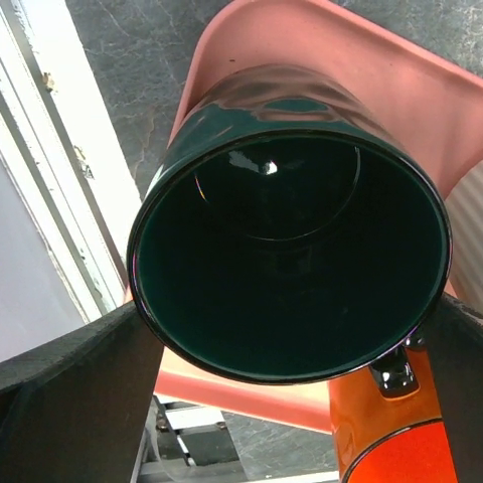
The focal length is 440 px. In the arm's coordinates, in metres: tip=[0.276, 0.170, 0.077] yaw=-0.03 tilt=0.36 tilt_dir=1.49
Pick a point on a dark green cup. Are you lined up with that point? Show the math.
Dark green cup: pixel (290, 246)
Where the gripper would land: (291, 229)
Gap right in the picture ≈ -0.001 m
Gap up in the picture ≈ -0.005 m
Picture right, in the arm's axes = (cos(yaw), sin(yaw)) = (cos(-0.03), sin(-0.03)) = (1.000, -0.030)
Picture up, in the arm's axes = (-sin(yaw), cos(yaw)) = (0.030, 1.000)
Move = gap right × picture right + gap up × picture up = -0.001 × (1.000, -0.030) + (-0.005) × (0.030, 1.000) = (-0.001, -0.005) m
New position = tip + move = (0.276, 0.170) + (-0.001, -0.005) = (0.275, 0.165) m
Distance to move = √((-0.001)² + (-0.005)²) = 0.005 m
Lined up (within 0.02 m)? 0.005 < 0.02, so yes
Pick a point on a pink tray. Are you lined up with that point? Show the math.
Pink tray: pixel (450, 116)
Where the gripper would land: (291, 229)
Gap right in the picture ≈ 0.069 m
Gap up in the picture ≈ 0.044 m
Picture right, in the arm's axes = (cos(yaw), sin(yaw)) = (cos(-0.03), sin(-0.03)) = (1.000, -0.030)
Picture up, in the arm's axes = (-sin(yaw), cos(yaw)) = (0.030, 1.000)
Move = gap right × picture right + gap up × picture up = 0.069 × (1.000, -0.030) + 0.044 × (0.030, 1.000) = (0.070, 0.042) m
New position = tip + move = (0.276, 0.170) + (0.070, 0.042) = (0.346, 0.212) m
Distance to move = √(0.070² + 0.042²) = 0.082 m
Lined up (within 0.02 m)? 0.082 ≥ 0.02, so no
